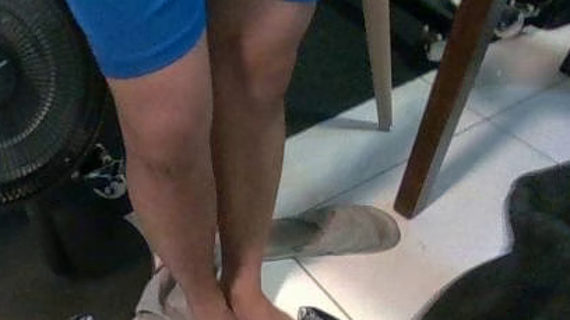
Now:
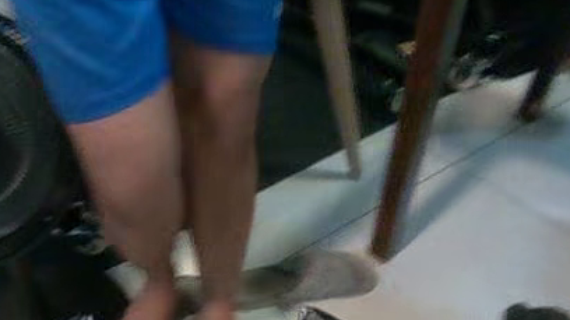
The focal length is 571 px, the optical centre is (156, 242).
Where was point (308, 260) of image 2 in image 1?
[330, 213]
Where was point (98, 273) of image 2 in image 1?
[117, 217]
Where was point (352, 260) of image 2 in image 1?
[377, 215]
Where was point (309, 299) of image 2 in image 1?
[330, 253]
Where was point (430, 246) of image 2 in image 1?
[459, 203]
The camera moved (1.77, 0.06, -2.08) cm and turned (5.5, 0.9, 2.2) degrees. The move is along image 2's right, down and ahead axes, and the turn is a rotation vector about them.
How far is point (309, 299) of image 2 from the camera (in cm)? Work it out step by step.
Match in image 1: (330, 253)
Lens distortion: small
Corrected for the turn = (330, 253) rotated by (-5.5, -0.9, -2.2) degrees = (323, 301)
Parallax in x = 323 - 309 = 14 px
Pixels from centre = 323 - 156 = 167 px
Depth = (focal length · move right - pixels from centre · move ahead) / parallax = (571 · 1.77 - 167 · (-2.08)) / 14 = (1010.67 - (-347.36)) / 14 = 1358.03 / 14 = 97.0 cm
